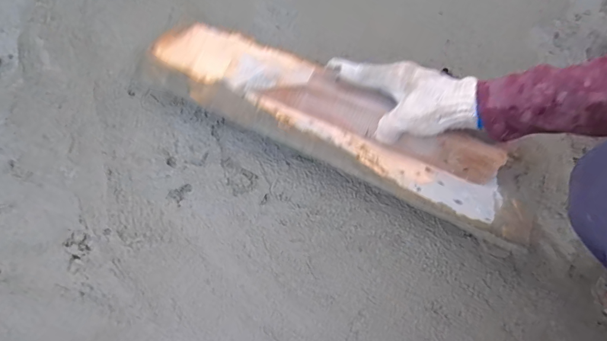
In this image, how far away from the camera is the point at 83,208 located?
0.56 m

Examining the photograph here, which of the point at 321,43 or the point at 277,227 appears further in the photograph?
the point at 321,43

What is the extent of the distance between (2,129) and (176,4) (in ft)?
1.10

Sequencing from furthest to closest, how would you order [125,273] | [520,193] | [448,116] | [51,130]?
[51,130] → [125,273] → [520,193] → [448,116]

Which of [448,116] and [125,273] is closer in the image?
[448,116]

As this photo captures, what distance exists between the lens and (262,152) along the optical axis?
56.6 cm

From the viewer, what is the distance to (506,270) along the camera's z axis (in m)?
0.51

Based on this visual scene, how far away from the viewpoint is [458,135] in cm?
44.0

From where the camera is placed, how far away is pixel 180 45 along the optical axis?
1.809ft

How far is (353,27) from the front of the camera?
59.8 cm

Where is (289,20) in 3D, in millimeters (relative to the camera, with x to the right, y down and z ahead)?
(-22, -242, 612)

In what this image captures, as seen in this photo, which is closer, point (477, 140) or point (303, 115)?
point (477, 140)

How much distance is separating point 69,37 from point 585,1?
838mm

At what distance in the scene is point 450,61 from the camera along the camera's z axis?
59.0 centimetres

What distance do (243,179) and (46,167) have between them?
30.4cm

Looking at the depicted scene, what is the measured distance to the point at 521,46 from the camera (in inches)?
23.10

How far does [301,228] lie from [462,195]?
8.51 inches

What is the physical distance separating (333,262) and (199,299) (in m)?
0.19

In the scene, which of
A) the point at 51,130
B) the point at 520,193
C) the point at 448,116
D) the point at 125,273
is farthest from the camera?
the point at 51,130

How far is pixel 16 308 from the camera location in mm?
529

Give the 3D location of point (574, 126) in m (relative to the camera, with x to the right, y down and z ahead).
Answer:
(0.269, -0.043, 0.377)

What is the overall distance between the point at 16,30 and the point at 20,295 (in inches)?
16.71

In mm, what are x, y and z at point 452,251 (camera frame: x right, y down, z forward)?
(204, 111, 519)
